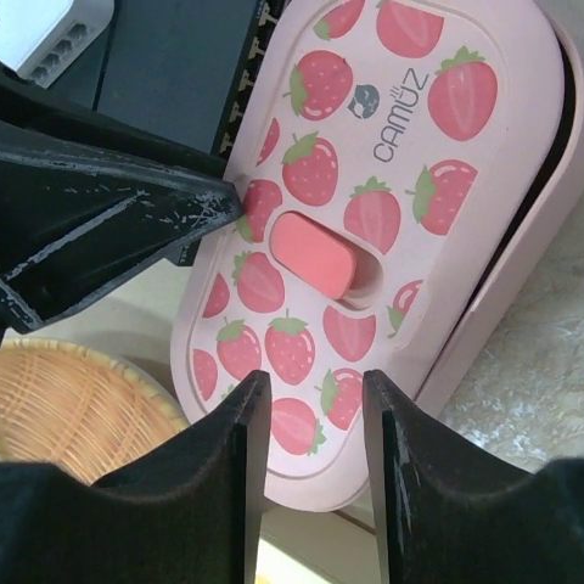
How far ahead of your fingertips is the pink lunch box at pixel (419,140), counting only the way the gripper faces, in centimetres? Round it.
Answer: 6 cm.
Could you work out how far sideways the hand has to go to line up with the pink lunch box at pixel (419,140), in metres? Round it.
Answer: 0.03 m right.
